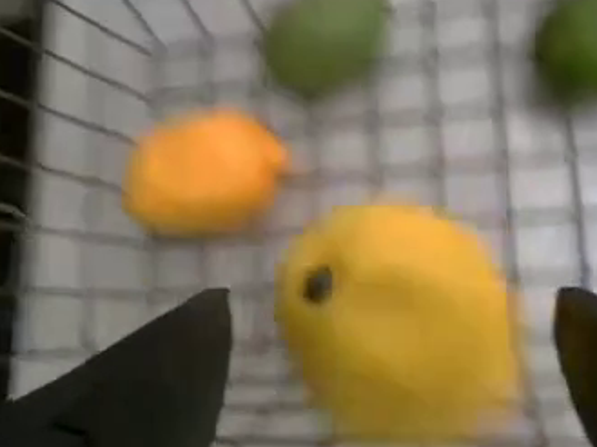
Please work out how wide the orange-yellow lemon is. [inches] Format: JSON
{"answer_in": 2.6}
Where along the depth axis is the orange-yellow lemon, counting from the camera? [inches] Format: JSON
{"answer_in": 8.9}
